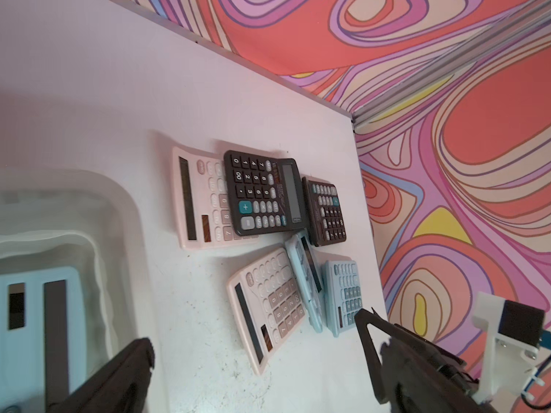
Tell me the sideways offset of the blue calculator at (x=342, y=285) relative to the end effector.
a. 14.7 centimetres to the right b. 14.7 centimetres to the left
a
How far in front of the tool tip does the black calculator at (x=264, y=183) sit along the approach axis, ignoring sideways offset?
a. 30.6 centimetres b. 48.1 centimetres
a
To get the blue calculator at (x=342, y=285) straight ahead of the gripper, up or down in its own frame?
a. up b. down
b
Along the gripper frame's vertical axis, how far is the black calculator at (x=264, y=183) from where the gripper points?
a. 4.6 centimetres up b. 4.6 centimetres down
b
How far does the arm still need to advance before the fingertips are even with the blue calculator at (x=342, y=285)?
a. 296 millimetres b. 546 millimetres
a
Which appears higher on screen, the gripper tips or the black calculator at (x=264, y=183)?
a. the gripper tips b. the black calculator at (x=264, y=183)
b
